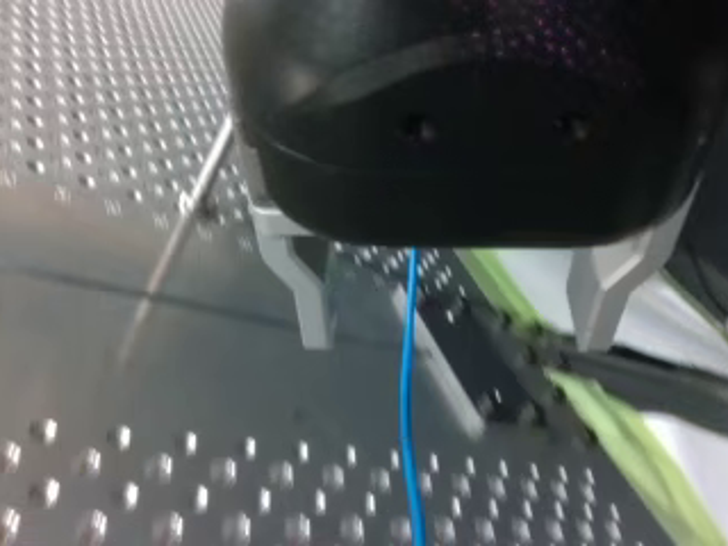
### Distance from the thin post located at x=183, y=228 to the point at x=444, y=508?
0.165 meters

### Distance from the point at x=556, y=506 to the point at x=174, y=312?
0.175 meters

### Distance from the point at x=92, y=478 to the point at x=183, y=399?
0.045 meters

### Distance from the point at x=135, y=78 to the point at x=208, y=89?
0.060 meters

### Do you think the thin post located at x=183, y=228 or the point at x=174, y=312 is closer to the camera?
the point at x=174, y=312

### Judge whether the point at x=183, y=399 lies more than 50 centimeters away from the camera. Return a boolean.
false

